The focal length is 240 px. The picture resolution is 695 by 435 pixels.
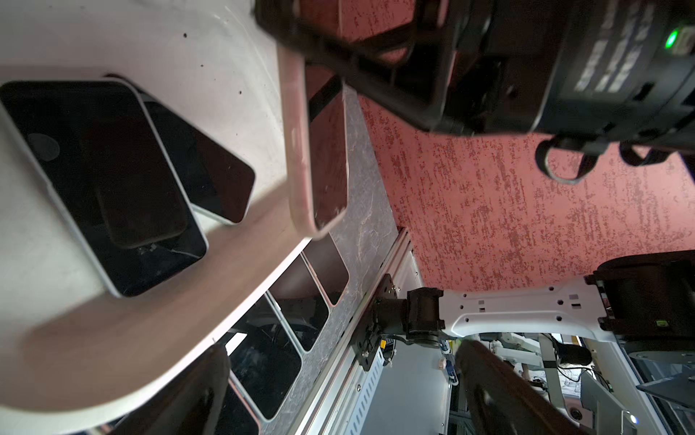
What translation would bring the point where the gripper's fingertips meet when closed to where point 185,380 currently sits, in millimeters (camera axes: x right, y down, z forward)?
(-48, -4, -22)

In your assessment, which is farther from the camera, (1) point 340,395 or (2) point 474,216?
(2) point 474,216

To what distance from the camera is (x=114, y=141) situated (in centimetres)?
18.0

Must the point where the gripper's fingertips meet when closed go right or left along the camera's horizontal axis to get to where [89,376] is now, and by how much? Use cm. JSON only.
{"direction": "left", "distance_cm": 13.6}

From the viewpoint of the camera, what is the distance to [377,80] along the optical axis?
85 mm

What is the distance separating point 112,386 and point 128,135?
0.161 metres

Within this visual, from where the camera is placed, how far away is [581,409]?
62.6 cm

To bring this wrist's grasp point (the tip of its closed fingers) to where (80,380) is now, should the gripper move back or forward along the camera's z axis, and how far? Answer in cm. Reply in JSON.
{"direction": "forward", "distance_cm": 2.9}

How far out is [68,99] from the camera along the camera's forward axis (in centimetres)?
16.2

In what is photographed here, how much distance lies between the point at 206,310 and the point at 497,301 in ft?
1.184

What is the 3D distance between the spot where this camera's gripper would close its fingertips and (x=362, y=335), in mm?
372

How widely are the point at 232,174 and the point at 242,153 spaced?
4.0cm

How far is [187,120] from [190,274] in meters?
0.139

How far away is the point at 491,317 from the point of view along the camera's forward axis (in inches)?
13.43

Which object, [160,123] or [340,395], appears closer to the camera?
[160,123]

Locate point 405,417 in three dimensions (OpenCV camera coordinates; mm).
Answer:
(135, 415, 537)

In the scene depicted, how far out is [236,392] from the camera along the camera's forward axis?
0.784 ft

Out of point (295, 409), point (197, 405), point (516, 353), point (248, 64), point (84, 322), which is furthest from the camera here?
point (516, 353)

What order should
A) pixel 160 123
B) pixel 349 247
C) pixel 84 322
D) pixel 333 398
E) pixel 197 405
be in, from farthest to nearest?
pixel 349 247, pixel 333 398, pixel 160 123, pixel 84 322, pixel 197 405

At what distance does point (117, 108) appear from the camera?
0.600 feet

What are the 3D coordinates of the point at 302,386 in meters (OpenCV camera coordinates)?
(-0.055, 0.211, 0.321)

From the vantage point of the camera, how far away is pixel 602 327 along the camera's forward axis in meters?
0.266

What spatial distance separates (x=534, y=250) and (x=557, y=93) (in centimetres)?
67.9

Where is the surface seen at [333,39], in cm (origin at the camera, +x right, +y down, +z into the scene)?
(-0.4, -6.0, 8.9)

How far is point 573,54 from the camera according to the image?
0.268 feet

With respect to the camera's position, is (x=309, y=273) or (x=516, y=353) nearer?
(x=309, y=273)

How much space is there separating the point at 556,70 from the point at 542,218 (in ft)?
2.123
